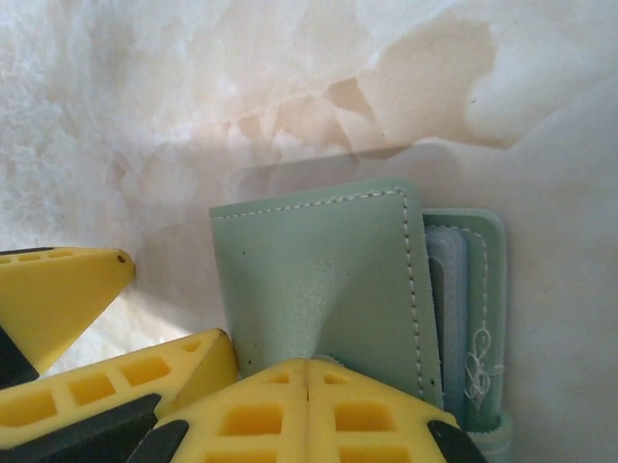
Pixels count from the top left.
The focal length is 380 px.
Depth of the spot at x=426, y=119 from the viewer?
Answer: approximately 8.3 cm
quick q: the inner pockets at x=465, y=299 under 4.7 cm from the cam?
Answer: no
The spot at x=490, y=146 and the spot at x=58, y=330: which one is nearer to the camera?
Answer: the spot at x=490, y=146
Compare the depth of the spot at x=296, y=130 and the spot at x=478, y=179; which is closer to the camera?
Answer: the spot at x=478, y=179
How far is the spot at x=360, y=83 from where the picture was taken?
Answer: approximately 9.2 cm
